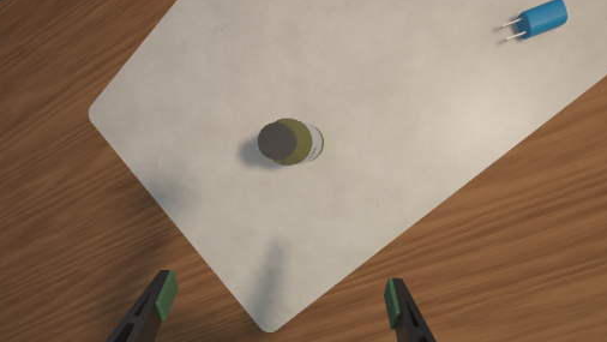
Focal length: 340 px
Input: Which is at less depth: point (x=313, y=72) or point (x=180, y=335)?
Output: Point (x=313, y=72).
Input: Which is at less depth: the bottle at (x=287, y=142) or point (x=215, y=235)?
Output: The bottle at (x=287, y=142).
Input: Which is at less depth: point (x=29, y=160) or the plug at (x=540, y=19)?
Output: The plug at (x=540, y=19).
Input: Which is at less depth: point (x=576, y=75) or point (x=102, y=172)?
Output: Point (x=576, y=75).
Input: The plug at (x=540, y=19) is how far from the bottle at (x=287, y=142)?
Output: 25.2 centimetres.
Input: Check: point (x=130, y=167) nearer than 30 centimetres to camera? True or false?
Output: False.
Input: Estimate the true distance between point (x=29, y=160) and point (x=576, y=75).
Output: 66.4 centimetres.
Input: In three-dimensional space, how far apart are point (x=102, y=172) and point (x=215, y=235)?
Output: 18.0 centimetres.
